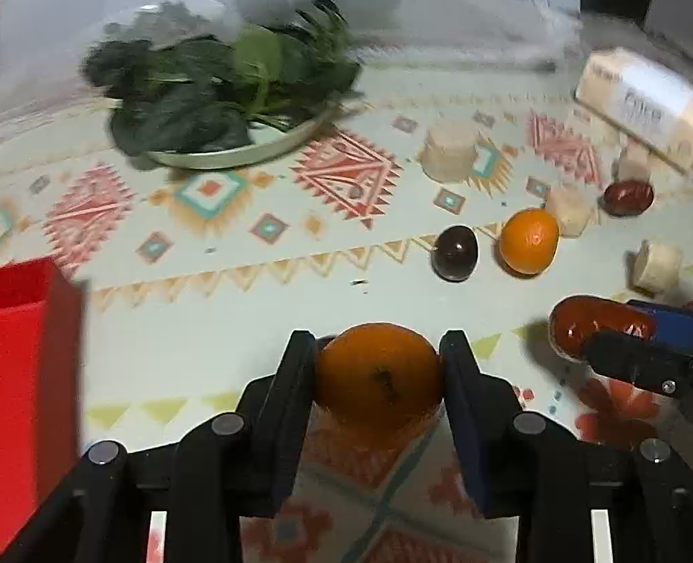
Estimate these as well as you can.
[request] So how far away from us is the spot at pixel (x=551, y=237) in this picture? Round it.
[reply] 8 inches
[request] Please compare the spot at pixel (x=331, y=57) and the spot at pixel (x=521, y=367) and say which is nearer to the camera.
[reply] The spot at pixel (x=521, y=367)
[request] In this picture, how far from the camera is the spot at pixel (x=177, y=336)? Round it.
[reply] 8 inches
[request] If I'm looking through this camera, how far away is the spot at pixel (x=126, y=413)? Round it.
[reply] 7 inches
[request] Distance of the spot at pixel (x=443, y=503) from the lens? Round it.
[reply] 6 inches
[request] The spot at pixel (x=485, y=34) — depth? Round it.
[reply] 14 inches
